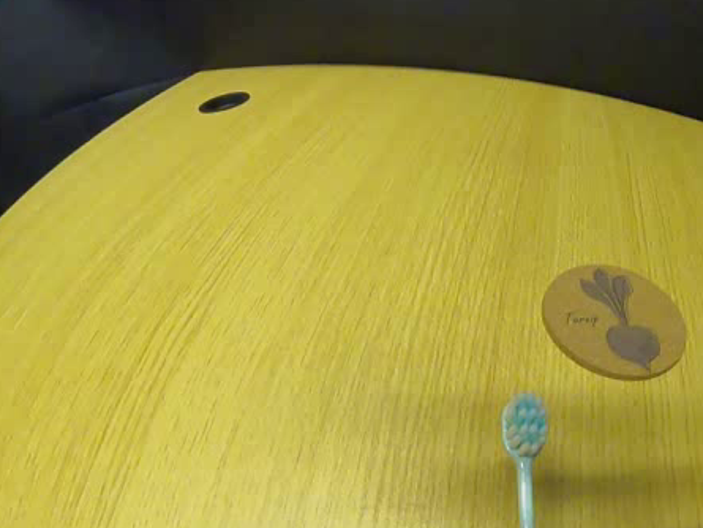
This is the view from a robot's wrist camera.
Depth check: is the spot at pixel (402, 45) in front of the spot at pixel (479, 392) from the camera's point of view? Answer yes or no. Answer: no
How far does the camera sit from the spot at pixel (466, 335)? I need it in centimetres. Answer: approximately 24.6 cm
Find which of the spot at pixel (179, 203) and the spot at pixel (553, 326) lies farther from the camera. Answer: the spot at pixel (179, 203)
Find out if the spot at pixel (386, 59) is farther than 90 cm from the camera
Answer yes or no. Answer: no
